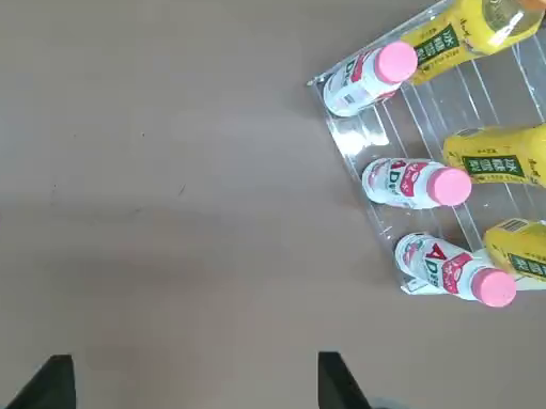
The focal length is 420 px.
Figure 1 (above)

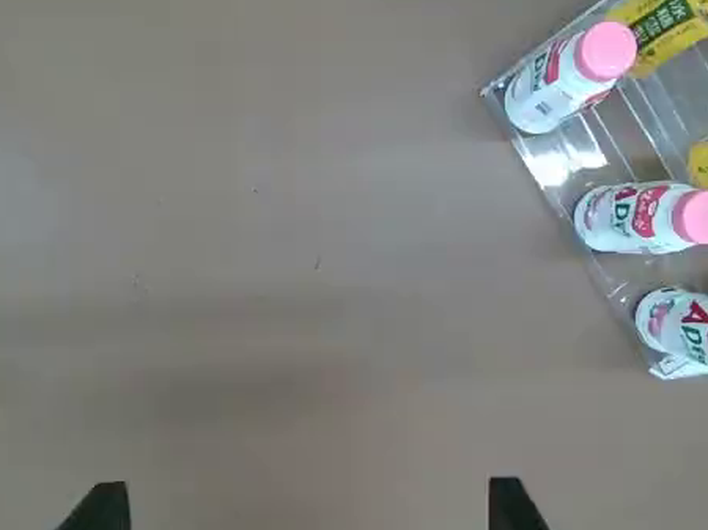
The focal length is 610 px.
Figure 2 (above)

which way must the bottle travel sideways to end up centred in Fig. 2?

Left

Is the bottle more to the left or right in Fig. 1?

Right

